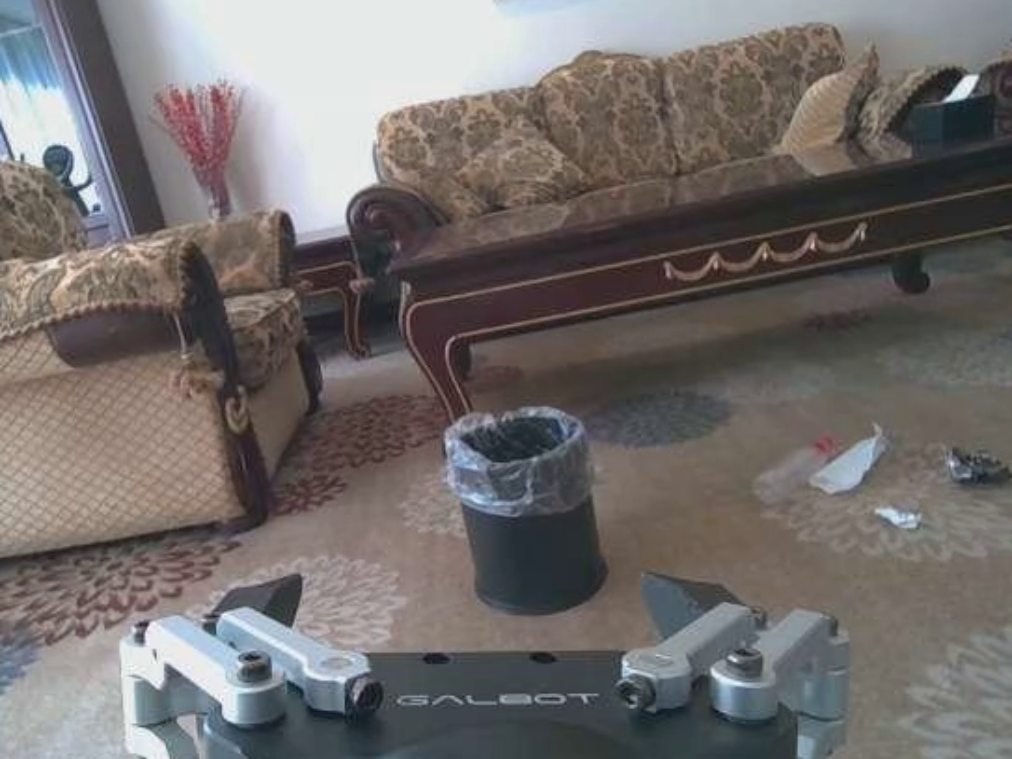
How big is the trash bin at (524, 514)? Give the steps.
Actual size ≈ 34.6 cm
Opposite edges: (510, 413), (539, 614)
Size in pixels = √((539 − 510)² + (614 − 413)²) = 203 px
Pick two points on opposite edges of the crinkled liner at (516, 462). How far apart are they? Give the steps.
Actual size ≈ 21.6 cm
Opposite edges: (448, 469), (587, 456)
Size in pixels = √((587 − 448)² + (469 − 456)²) = 140 px
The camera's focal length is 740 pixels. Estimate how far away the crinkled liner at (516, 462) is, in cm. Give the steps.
Distance from the camera = focal length × actual size ÷ size in pixels = 740 × 21.6 ÷ 140 = 114.2 cm
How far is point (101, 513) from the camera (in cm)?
164.4
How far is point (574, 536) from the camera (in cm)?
115.6
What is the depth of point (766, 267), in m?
1.680
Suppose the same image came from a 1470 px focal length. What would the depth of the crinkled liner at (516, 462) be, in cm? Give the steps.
Distance from the camera = focal length × actual size ÷ size in pixels = 1470 × 21.6 ÷ 140 = 226.8 cm
